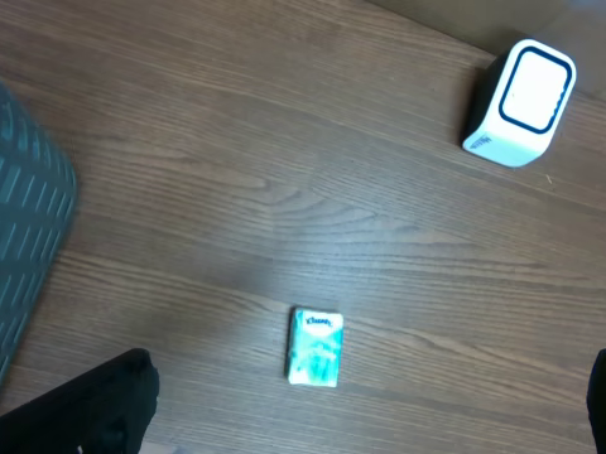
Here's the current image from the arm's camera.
How far ahead along the tool axis is the grey ribbed bin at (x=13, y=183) from the TCP? Roughly is fine.

164 millimeters

Right or left: which way to slide the gripper toward the grey ribbed bin?

Left

